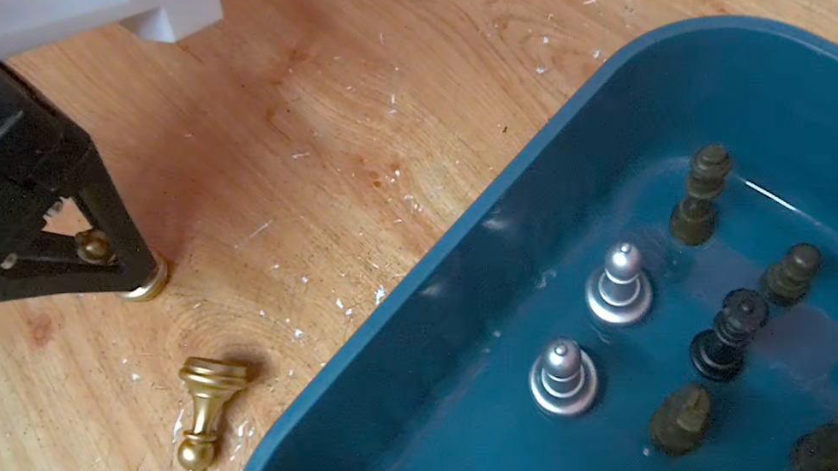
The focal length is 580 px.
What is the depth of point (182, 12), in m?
0.20
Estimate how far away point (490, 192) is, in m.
0.19
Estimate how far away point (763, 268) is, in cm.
22.6
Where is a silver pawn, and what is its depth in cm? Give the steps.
Position in the image: (619, 287)
Endpoints: (586, 297), (647, 276)
Size in the image = sqrt((647 - 586)^2 + (297 - 276)^2) = 65 px
True size: about 2.4 cm
Distance = focal length * true size / size in the image = 580 * 2.4 / 65 = 21.4 cm
